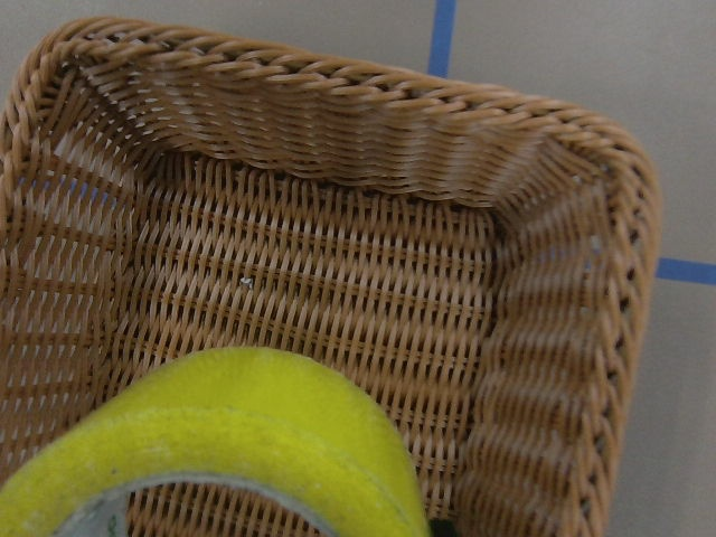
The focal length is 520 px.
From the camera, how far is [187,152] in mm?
251

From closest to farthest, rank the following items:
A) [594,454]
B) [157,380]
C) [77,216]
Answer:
[157,380], [594,454], [77,216]

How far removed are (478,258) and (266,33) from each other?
156 mm

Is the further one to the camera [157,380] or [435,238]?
[435,238]

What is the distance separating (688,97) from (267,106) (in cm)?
20.5

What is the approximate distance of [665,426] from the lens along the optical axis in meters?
0.25

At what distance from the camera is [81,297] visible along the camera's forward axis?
9.28 inches

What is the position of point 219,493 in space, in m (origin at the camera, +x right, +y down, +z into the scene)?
(-0.064, 0.103, 0.240)

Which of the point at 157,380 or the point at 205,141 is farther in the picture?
the point at 205,141

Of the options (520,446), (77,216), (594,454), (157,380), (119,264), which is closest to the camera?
(157,380)

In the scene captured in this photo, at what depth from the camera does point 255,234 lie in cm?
25.3

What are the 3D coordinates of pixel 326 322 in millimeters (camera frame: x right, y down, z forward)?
(-15, 25, 245)

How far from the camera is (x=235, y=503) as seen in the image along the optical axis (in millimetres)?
239

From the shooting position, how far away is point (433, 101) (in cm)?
19.0

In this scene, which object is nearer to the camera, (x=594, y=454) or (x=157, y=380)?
(x=157, y=380)

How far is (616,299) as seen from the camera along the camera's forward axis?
18.2cm

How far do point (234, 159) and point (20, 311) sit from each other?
0.365 feet

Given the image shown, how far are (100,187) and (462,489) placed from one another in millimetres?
213

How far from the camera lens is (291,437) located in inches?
4.08

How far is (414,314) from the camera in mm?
242

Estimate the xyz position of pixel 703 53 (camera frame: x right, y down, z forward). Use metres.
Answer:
(0.171, -0.108, 0.256)

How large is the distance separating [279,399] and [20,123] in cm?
16.6

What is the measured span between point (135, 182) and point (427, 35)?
16.2 centimetres
